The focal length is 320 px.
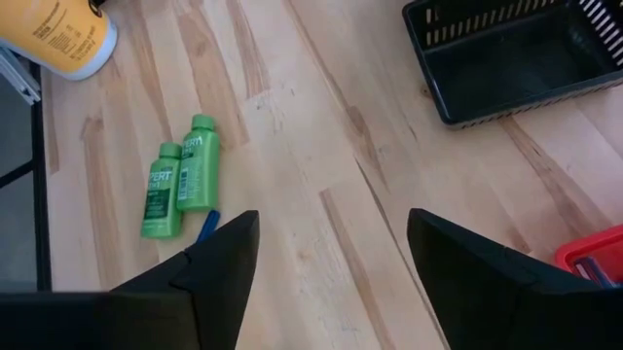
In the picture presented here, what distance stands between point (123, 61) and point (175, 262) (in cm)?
44.6

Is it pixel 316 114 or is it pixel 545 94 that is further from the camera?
pixel 316 114

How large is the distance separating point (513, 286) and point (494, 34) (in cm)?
29.0

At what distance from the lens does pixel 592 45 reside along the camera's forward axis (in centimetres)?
25.3

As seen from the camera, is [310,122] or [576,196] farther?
[310,122]

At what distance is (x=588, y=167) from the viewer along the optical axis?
0.234 meters

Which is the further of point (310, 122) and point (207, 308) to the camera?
point (310, 122)

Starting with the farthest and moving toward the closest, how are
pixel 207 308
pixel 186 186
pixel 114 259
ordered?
pixel 114 259 → pixel 186 186 → pixel 207 308

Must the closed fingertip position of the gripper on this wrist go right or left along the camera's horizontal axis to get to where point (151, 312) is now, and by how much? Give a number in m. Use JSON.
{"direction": "left", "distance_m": 0.034}

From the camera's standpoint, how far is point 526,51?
27.0cm

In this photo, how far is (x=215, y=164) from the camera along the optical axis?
1.038 feet

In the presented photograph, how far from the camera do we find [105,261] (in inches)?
13.31

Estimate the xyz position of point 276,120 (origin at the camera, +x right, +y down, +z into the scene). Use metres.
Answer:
(-0.034, -0.055, 0.324)

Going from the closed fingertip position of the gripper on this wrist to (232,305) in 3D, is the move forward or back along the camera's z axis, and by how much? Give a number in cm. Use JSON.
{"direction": "back", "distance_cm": 2.9}

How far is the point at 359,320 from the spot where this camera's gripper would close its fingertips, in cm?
17.5

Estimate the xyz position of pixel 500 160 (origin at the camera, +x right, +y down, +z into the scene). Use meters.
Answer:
(0.153, -0.010, 0.253)

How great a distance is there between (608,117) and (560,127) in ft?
0.106

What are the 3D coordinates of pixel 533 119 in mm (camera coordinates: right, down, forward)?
(181, -44, 254)

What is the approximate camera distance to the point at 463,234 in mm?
86

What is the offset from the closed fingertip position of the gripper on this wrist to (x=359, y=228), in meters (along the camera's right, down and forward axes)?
(0.032, 0.028, 0.162)

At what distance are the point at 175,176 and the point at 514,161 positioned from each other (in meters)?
0.301

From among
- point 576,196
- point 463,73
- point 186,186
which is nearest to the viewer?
point 576,196

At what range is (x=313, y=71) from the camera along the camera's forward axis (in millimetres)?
328

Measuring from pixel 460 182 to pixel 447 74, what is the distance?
9.9cm

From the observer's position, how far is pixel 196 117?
0.326 metres

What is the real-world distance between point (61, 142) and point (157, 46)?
17.7cm

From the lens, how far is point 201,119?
0.324m
